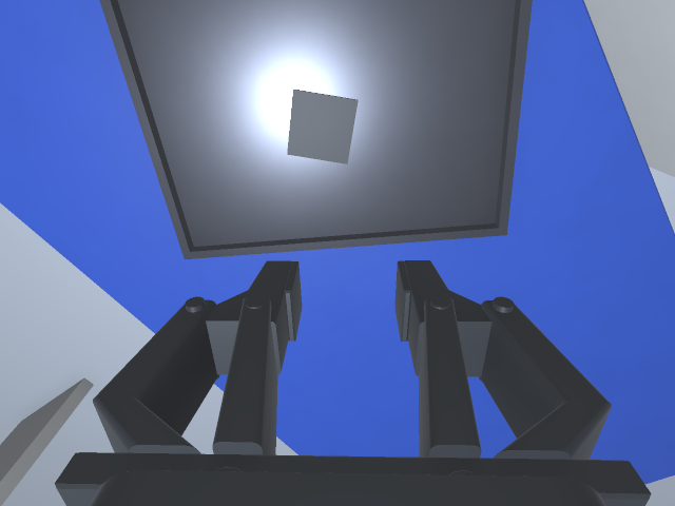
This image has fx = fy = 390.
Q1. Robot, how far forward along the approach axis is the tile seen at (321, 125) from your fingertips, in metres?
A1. 0.234

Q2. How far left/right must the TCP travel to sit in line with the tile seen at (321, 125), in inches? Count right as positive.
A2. -0.9

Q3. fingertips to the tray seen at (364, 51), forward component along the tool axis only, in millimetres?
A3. 236

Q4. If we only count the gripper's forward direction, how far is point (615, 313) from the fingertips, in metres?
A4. 0.240

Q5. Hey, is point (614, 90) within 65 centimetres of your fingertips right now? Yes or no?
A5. Yes

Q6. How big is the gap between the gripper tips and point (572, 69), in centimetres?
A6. 29.9

